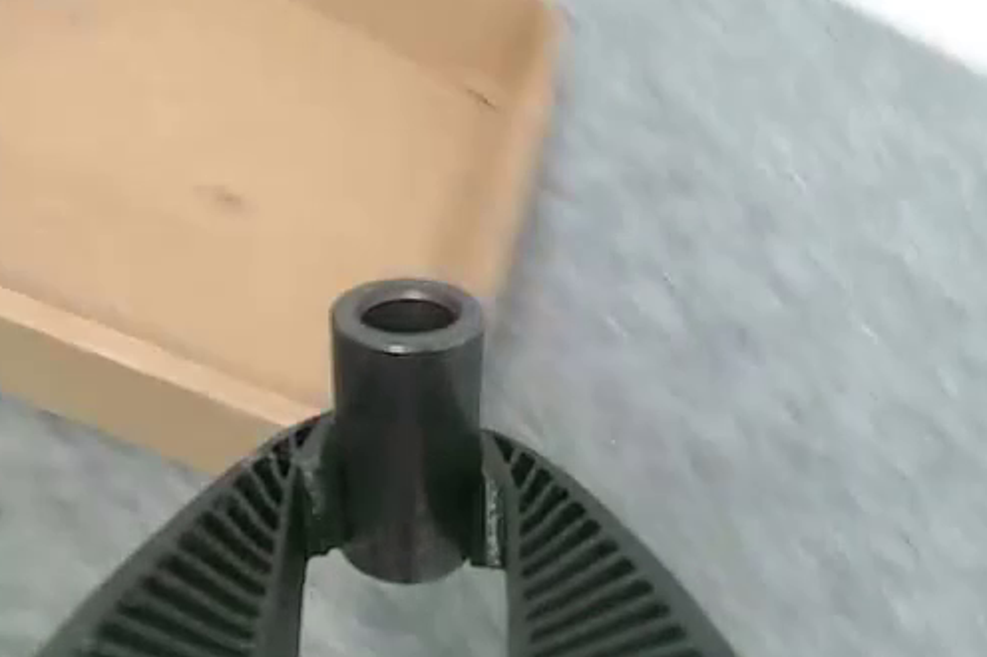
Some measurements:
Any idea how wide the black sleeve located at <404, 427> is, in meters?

roughly 0.023 m

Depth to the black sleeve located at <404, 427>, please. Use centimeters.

The black sleeve located at <404, 427> sits about 11.2 cm away.

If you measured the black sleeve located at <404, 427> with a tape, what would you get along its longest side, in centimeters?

It measures roughly 4.2 cm.

